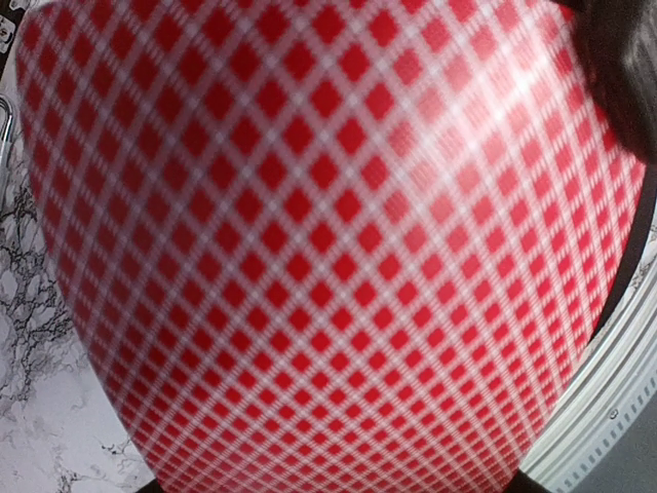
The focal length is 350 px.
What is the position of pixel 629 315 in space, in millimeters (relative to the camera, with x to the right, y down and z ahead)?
(244, 51, 211)

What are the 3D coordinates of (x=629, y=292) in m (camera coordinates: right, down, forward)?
(0.238, 0.031, 0.208)

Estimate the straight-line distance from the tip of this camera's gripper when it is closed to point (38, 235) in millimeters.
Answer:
236

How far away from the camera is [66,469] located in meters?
0.203

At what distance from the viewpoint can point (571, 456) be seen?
225 mm

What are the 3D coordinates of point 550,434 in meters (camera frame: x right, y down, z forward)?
(0.177, 0.148, 0.219)

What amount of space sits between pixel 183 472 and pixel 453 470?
0.165 feet

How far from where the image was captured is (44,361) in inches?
7.54

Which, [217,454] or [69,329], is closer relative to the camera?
[217,454]

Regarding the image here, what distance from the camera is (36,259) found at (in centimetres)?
18.4

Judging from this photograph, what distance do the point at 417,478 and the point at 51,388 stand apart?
0.283m

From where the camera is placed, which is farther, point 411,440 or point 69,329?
point 69,329

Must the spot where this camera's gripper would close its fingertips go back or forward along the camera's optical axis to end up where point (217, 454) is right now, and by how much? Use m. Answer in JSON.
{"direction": "back", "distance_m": 0.043}

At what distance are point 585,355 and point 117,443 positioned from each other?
365 millimetres

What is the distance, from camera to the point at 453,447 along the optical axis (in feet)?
0.161

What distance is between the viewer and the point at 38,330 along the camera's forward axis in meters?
0.189

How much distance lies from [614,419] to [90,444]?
45.4 centimetres

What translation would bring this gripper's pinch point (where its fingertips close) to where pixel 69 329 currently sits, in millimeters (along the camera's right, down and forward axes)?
(-187, 0, 97)

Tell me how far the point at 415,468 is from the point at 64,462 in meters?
0.328

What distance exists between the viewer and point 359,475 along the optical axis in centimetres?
5.3

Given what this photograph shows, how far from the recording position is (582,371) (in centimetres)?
21.4

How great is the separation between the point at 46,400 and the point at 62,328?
0.076m

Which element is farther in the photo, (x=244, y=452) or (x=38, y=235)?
(x=38, y=235)

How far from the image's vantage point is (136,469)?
0.204 metres
